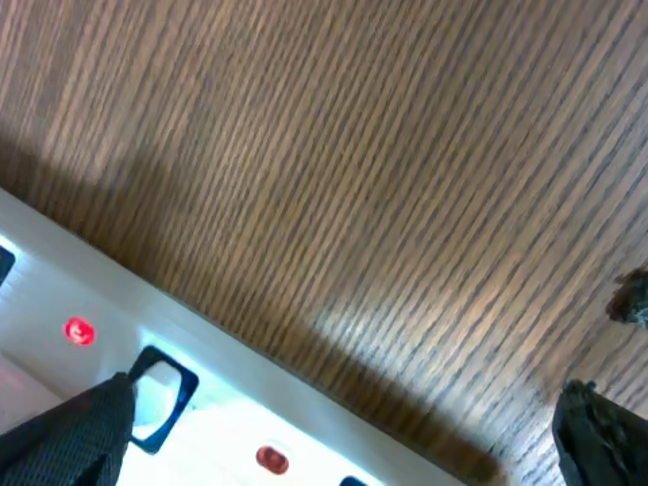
**Question:** Where along the depth axis is the surface at [440, 305], counting from the camera in metres? Return JSON.
**Answer:** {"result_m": 0.102}

**Question:** What's the depth to the surface at [265, 303] in metres? Return JSON.
**Answer:** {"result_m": 0.114}

**Question:** What's the length of the vector from the surface at [440, 305] to the surface at [232, 134] in metres? Return JSON.
**Answer:** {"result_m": 0.065}

**Question:** How far is the surface at [444, 416] from me, looking through this camera in metres? Return JSON.
**Answer:** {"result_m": 0.107}

**Question:** Is the surface at [628, 111] farther from the camera than the surface at [232, 134]? Return JSON.
**Answer:** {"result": false}

